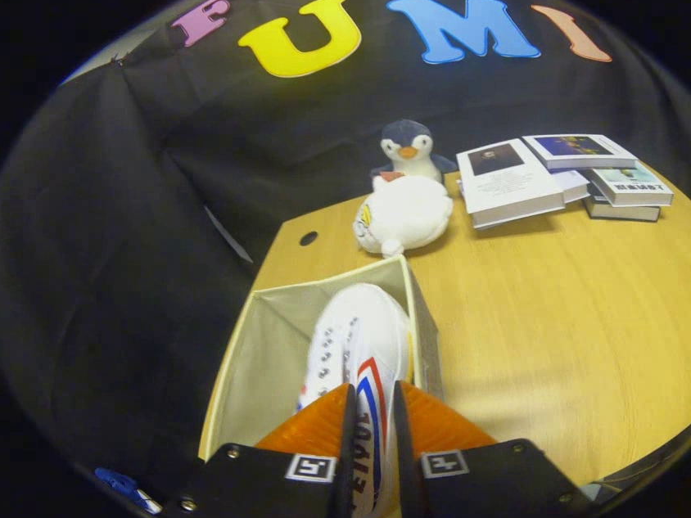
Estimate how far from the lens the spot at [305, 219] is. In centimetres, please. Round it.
About 85 cm.

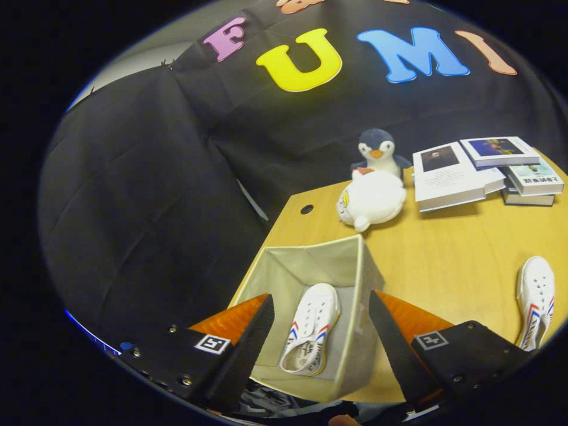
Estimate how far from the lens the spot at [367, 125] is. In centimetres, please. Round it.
About 63 cm.

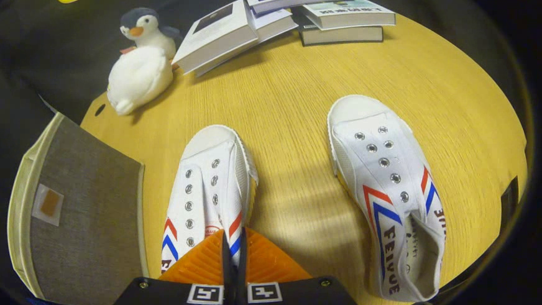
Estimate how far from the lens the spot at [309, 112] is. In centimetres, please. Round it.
About 25 cm.

